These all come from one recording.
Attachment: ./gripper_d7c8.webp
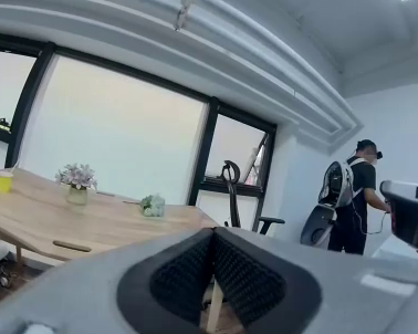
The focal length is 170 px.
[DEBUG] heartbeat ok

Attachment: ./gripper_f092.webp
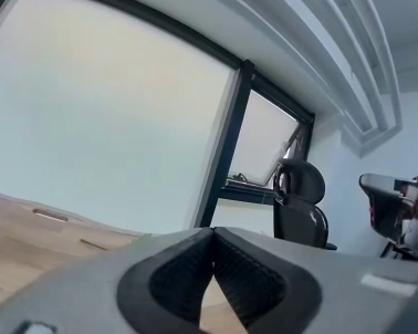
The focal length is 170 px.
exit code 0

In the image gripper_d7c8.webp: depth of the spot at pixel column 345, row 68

2.02 metres

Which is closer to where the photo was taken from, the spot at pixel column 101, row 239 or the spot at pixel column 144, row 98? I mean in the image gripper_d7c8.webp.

The spot at pixel column 101, row 239

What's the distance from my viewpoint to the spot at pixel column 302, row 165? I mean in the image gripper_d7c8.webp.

1.95 metres

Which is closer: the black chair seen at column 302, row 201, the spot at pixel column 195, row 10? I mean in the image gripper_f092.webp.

The black chair seen at column 302, row 201

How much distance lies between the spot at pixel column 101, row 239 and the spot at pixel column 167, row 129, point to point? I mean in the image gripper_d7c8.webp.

1.20 metres

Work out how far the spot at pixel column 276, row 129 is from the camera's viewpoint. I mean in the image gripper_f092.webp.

1.44 metres

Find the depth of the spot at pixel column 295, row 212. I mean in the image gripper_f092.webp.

0.57 metres

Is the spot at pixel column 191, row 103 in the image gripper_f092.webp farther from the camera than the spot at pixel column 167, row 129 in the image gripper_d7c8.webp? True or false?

False

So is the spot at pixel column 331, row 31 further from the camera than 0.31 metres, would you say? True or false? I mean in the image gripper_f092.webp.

True

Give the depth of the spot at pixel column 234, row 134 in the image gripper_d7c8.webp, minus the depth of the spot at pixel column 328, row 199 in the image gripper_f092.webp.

0.59 metres

